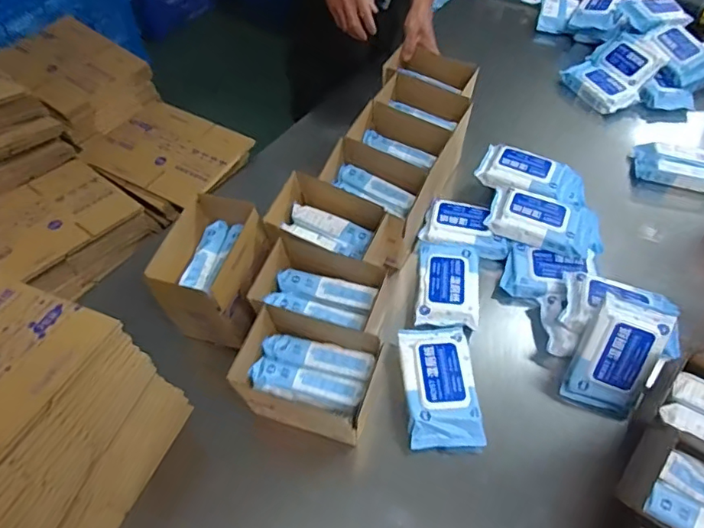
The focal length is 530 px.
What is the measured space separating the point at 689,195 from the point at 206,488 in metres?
1.144

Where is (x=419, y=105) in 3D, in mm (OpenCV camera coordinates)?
(141, -329, 1087)

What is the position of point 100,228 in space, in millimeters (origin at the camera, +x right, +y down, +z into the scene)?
(-457, -65, 992)

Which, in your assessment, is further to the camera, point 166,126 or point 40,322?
point 166,126

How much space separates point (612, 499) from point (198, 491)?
0.597 m

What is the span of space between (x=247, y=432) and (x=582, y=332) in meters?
0.546

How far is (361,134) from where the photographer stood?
0.979 metres

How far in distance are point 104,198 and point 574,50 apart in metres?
1.356

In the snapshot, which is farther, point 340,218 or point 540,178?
point 540,178

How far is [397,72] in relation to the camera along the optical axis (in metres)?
1.060

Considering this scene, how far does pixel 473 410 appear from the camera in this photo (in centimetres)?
75.4

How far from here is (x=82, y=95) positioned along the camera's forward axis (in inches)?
45.28

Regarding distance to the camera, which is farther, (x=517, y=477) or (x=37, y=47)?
(x=37, y=47)

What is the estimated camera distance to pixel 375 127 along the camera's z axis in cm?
101.0

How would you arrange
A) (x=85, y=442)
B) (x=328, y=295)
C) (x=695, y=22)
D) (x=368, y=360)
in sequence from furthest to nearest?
(x=695, y=22) > (x=328, y=295) > (x=368, y=360) > (x=85, y=442)

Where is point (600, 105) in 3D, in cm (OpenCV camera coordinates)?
(63.6, -40.7, 131.0)

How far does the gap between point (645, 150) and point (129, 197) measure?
1.117m

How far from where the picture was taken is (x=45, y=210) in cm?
102.3

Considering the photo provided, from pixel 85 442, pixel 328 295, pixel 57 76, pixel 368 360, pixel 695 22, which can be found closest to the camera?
pixel 85 442

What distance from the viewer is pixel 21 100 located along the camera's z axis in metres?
1.016

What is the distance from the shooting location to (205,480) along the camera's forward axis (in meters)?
0.811

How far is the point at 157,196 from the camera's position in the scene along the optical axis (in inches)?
42.70

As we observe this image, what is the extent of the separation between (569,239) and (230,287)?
0.577 metres
